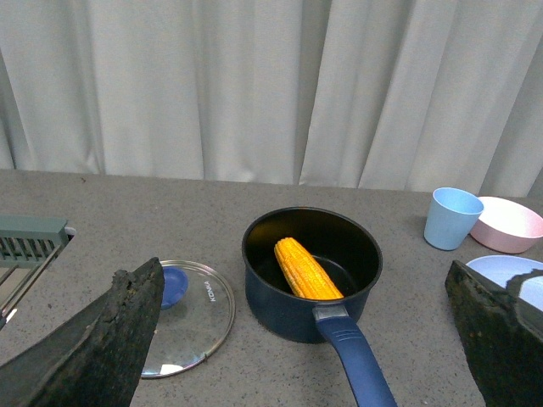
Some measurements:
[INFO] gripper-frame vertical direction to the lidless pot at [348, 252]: down
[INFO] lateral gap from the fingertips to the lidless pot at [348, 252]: right 9.8 cm
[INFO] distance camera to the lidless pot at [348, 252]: 47.5 cm
